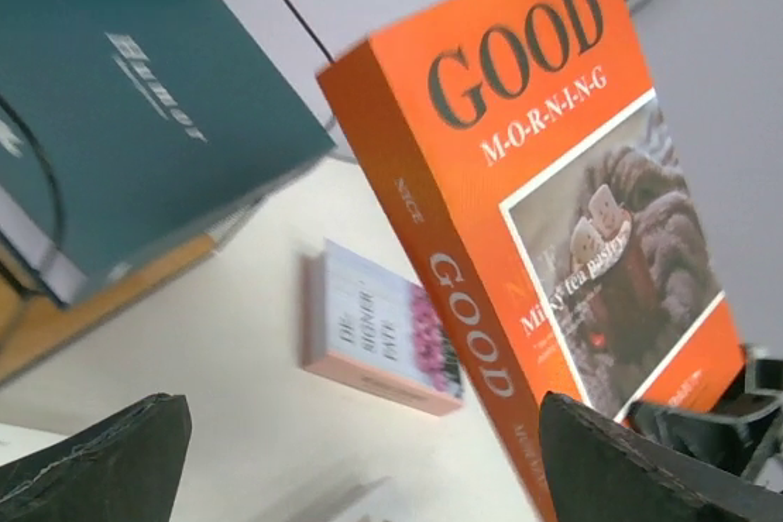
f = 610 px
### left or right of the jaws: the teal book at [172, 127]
My answer: left.

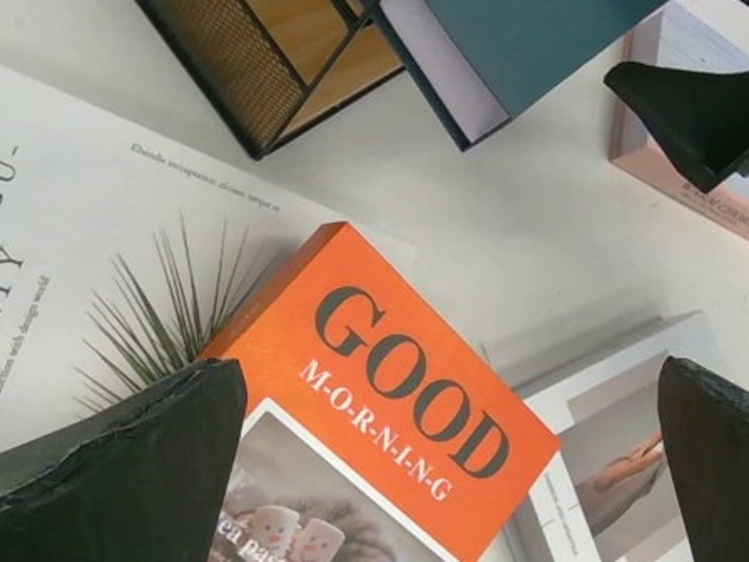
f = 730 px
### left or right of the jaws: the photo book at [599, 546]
My answer: right.

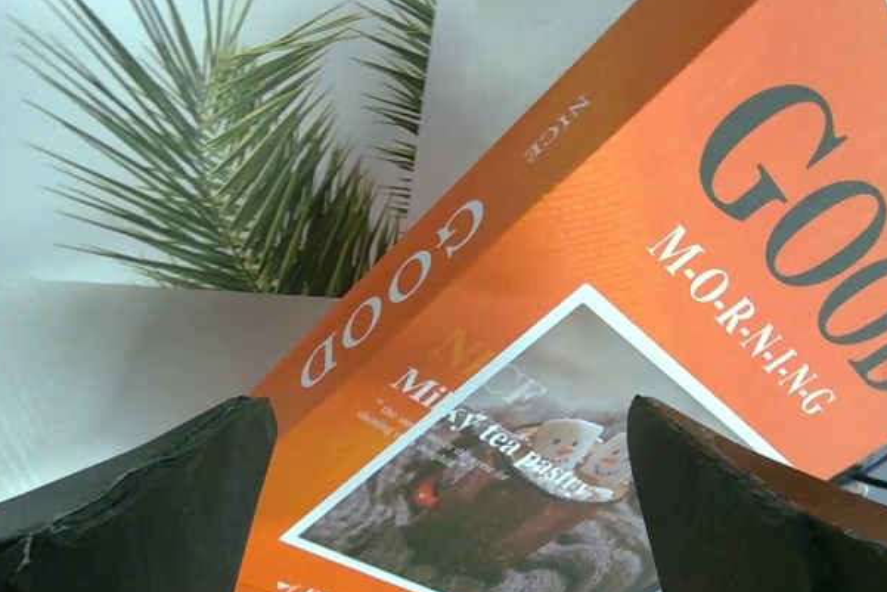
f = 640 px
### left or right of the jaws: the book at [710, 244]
My answer: right.

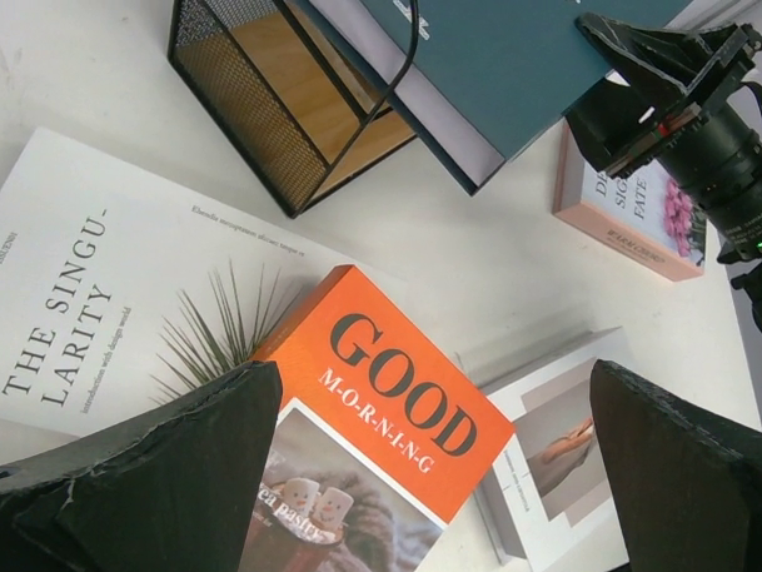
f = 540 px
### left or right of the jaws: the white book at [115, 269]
My answer: left.

